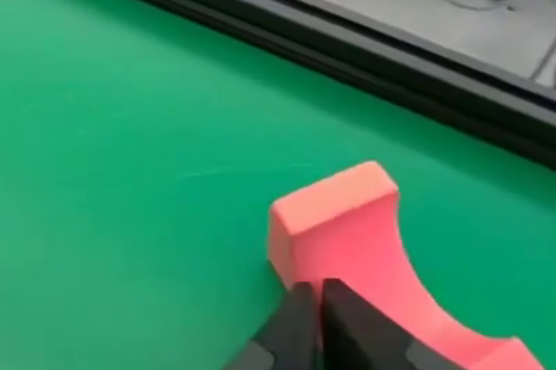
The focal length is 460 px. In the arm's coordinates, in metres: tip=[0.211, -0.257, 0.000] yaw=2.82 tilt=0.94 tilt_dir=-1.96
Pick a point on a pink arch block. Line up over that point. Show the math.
Pink arch block: at (348, 241)
Going straight down, the gripper lands at: (312, 299)
Error right in the image ≈ 0.006 m
Error up in the image ≈ 0.009 m
Image right, in the arm's axes = (cos(yaw), sin(yaw)) = (cos(2.82), sin(2.82)) = (-0.949, 0.316)
Image up, in the arm's axes = (-sin(yaw), cos(yaw)) = (-0.316, -0.949)
Move = error right × image right + error up × image up = 0.006 × (-0.949, 0.316) + 0.009 × (-0.316, -0.949) = (-0.009, -0.007) m
Target = tip + move = (0.211, -0.257) + (-0.009, -0.007) = (0.202, -0.264) m
Distance to move = √((-0.009)² + (-0.007)²) = 0.011 m
Lined up already (within 0.02 m)? 0.011 < 0.02, so yes
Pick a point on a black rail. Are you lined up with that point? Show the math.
Black rail: at (408, 66)
Going straight down, the gripper lands at: (312, 299)
Error right in the image ≈ 0.036 m
Error up in the image ≈ 0.083 m
Image right, in the arm's axes = (cos(yaw), sin(yaw)) = (cos(2.82), sin(2.82)) = (-0.949, 0.316)
Image up, in the arm's axes = (-sin(yaw), cos(yaw)) = (-0.316, -0.949)
Move = error right × image right + error up × image up = 0.036 × (-0.949, 0.316) + 0.083 × (-0.316, -0.949) = (-0.060, -0.067) m
Target = tip + move = (0.211, -0.257) + (-0.060, -0.067) = (0.151, -0.324) m
Distance to move = √((-0.060)² + (-0.067)²) = 0.090 m
Lined up (within 0.02 m)? 0.090 ≥ 0.02, so no
